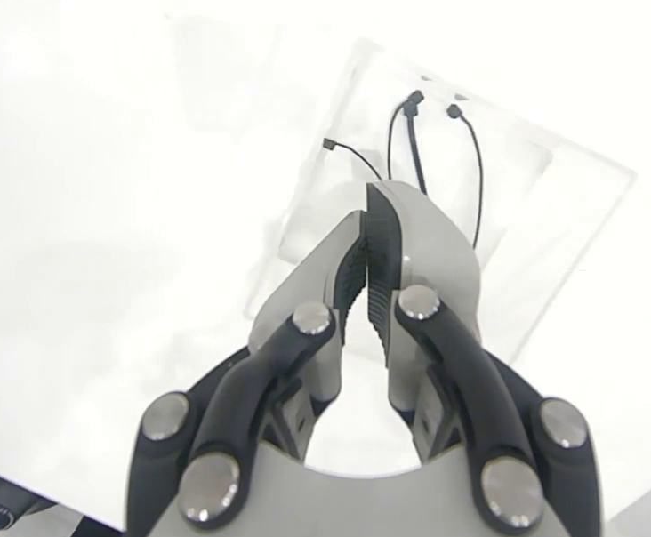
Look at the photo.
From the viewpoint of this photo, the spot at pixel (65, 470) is 9.1 inches away.
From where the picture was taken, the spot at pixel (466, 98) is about 5.5 inches away.
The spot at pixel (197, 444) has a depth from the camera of 2.8 inches.
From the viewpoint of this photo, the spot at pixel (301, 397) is 3.4 inches away.
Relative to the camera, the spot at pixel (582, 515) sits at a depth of 2.4 inches.
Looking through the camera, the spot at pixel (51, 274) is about 7.2 inches away.
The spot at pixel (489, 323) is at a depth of 7.2 inches.
